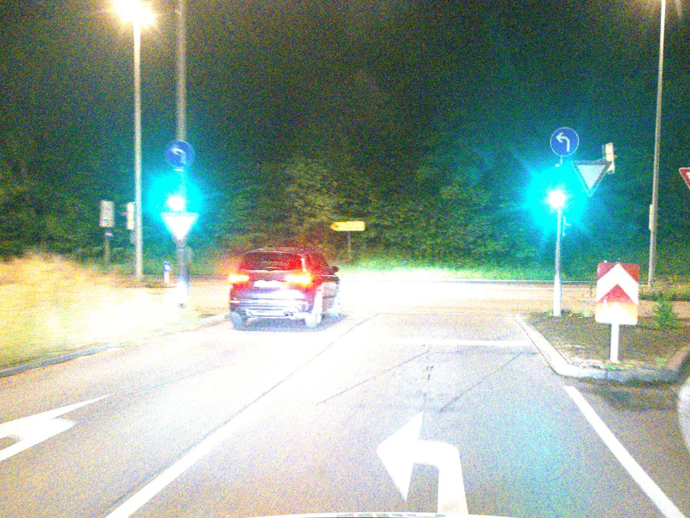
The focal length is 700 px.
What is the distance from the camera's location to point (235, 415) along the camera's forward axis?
6.58 m

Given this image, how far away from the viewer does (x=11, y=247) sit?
4671cm

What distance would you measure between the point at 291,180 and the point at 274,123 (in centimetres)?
488

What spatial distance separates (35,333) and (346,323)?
24.4 feet

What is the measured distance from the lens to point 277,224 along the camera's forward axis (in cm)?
4395

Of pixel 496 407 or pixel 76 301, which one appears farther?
pixel 76 301

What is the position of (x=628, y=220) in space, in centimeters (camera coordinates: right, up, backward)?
(1704, 219, -4149)

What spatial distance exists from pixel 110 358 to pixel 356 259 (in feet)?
107

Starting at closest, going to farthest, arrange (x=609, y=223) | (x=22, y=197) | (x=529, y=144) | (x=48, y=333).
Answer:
1. (x=48, y=333)
2. (x=529, y=144)
3. (x=609, y=223)
4. (x=22, y=197)

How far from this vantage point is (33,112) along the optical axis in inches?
1796

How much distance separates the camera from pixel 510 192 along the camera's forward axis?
3887cm

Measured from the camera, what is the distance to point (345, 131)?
45864mm

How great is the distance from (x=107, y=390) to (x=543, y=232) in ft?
114

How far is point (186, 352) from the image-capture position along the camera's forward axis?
10.5 meters

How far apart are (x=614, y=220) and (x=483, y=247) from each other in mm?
8609

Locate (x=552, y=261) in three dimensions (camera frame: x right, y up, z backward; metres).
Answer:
(11.81, -0.15, -39.39)

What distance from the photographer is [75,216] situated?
45315mm

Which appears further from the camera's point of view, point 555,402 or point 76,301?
point 76,301

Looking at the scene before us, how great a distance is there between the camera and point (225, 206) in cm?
4452

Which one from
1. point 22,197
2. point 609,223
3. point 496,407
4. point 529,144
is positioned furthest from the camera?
point 22,197

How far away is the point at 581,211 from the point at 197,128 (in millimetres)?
25797

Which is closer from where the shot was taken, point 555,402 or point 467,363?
point 555,402

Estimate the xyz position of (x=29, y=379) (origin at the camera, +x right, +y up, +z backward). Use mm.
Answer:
(-3652, -1324, -8127)
